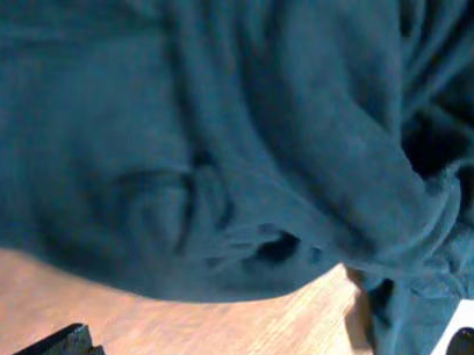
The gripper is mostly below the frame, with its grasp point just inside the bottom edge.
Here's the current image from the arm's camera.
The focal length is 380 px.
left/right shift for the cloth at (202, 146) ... left by 0.04 meters
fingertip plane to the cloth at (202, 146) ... 0.12 meters
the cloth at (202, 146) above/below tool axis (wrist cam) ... up by 0.02 meters
